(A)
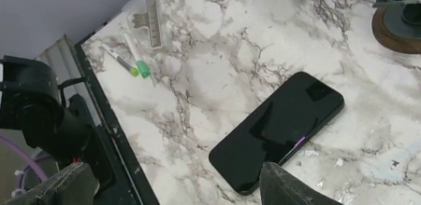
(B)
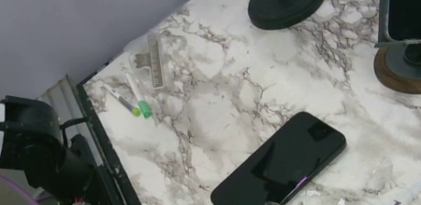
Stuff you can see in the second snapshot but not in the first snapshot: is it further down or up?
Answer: up
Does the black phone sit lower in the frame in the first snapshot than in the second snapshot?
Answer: no
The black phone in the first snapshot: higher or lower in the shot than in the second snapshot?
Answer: higher
